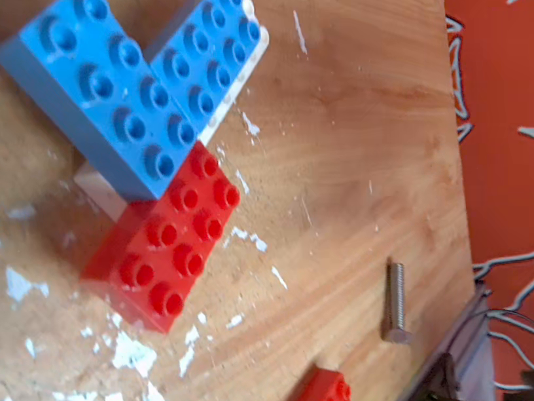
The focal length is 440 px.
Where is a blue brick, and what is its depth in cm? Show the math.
Location: (72, 59)
Edges: (65, 134), (146, 62)
Span in pixels = sqrt((146 - 65)**2 + (134 - 62)**2) = 108 px
True span ~ 3.4 cm
Depth = focal length * true span / span in pixels = 440 * 3.4 / 108 = 13.9 cm
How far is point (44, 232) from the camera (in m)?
0.16
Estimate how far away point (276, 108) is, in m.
0.28
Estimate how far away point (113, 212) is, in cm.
18.3
